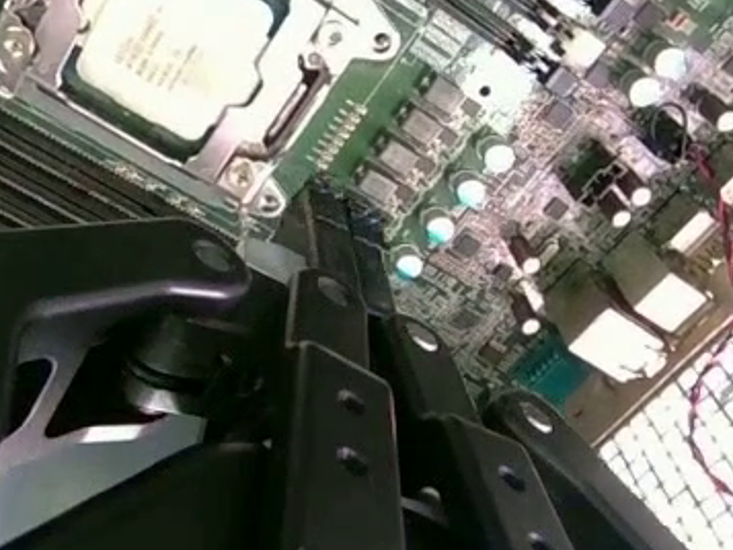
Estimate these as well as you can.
Operator: What is the distance between the camera and the point at column 245, row 17 (inches)? Answer in JSON.
Robot: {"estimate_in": 8.1}
Operator: Of the two, the point at column 534, row 214 and the point at column 208, row 315, which one is farther back? Answer in JSON.
Robot: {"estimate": "point at column 534, row 214"}
Operator: Depth reading at the point at column 54, row 261 (inches)? Answer in JSON.
Robot: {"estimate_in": 3.6}
Operator: What's the distance to the point at column 502, row 3 from the camera position (inches)? Answer in JSON.
Robot: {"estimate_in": 8.5}
Operator: For this image, determine the depth of the point at column 140, row 31. Measure in inches. Answer in JSON.
Robot: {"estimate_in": 8.0}
